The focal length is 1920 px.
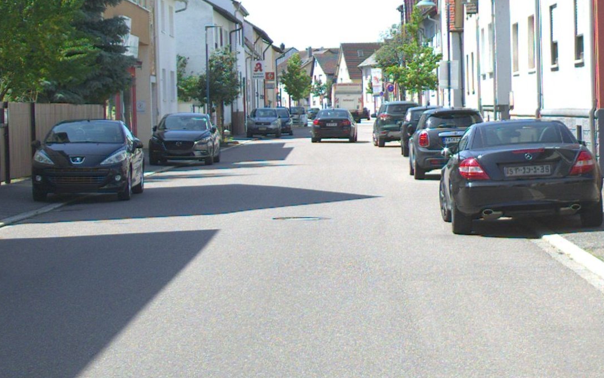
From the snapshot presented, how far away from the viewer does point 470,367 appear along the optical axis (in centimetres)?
1139

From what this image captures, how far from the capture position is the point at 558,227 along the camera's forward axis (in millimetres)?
23228

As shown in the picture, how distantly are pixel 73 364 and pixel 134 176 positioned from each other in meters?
21.4

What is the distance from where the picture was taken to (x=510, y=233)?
22647 millimetres

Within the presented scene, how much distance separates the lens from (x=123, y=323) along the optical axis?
13.7 m

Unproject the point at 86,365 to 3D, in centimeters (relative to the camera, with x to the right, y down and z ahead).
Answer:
(-130, 105, 1165)

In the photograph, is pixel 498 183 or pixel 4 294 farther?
pixel 498 183

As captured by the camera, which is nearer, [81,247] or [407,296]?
[407,296]

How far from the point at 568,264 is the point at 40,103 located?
25414 mm

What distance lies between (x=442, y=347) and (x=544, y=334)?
1.01 meters

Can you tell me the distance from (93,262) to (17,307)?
4.59 meters

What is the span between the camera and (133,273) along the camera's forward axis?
59.6ft

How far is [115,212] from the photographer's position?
29385mm

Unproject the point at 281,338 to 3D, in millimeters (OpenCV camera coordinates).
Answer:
(-138, 986, 12844)

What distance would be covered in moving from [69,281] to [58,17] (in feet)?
89.3

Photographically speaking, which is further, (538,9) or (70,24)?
(538,9)

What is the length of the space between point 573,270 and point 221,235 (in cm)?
642

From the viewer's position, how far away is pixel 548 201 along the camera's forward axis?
2204 cm

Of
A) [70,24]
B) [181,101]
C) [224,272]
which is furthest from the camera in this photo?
[181,101]

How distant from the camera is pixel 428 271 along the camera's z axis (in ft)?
58.4

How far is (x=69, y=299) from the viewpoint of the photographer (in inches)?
622

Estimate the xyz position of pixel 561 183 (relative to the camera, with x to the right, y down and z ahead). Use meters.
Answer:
(2.96, -0.06, 21.88)

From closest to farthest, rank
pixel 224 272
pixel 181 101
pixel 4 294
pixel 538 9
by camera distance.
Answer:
pixel 4 294
pixel 224 272
pixel 538 9
pixel 181 101
